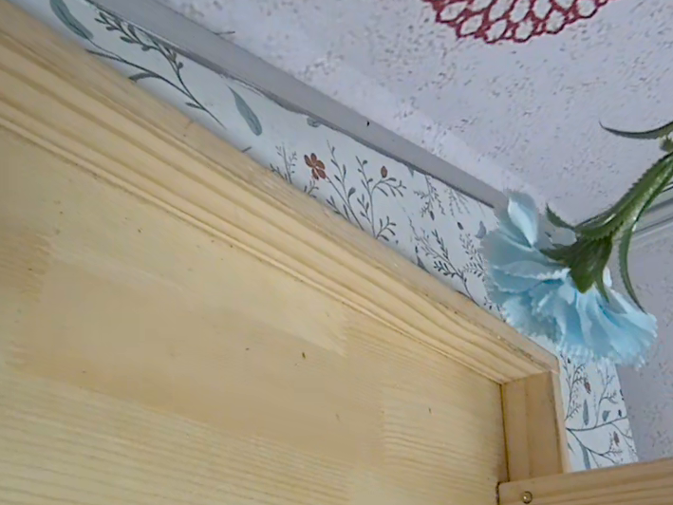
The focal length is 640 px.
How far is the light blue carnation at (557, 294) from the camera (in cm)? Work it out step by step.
Real size ~ 7.0 cm
Edges: (494, 231), (626, 363)
Size in the image = sqrt((626 - 494)**2 + (363 - 231)**2) = 187 px
Distance from the camera = focal length * real size / size in the image = 640 * 7.0 / 187 = 24.0 cm
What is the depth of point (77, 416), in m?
0.245
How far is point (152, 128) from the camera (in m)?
0.263
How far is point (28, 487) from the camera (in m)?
0.226
